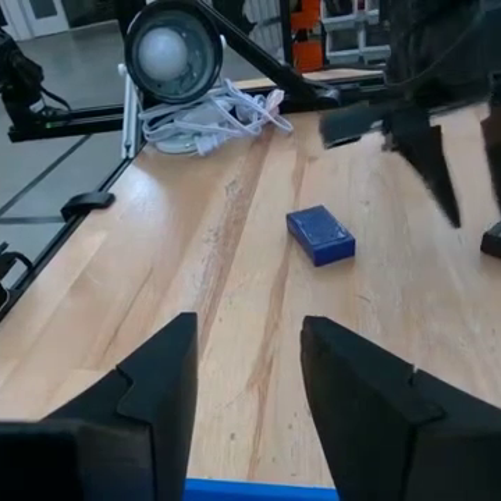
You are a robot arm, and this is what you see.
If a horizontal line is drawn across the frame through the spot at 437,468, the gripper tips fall above it.
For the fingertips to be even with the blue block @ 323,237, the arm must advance 24 centimeters.
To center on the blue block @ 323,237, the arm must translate right.
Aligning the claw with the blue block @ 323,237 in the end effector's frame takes 8 centimeters right and 6 centimeters down.
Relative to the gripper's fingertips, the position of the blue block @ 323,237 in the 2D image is higher.
